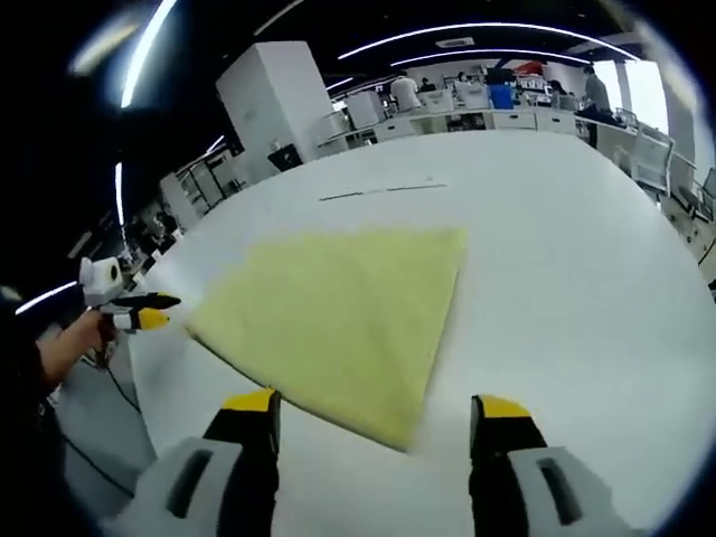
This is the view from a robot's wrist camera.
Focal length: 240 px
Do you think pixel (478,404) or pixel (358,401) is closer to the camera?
The nearer one is pixel (478,404).
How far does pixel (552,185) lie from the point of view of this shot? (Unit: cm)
It's about 27.7 cm away.
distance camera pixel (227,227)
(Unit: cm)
It's roughly 71.9 cm from the lens.
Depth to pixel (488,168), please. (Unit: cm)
38.3 cm, roughly.
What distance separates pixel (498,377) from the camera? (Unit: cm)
I'd say 13.1 cm.
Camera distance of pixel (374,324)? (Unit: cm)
Looks like 19.8 cm.
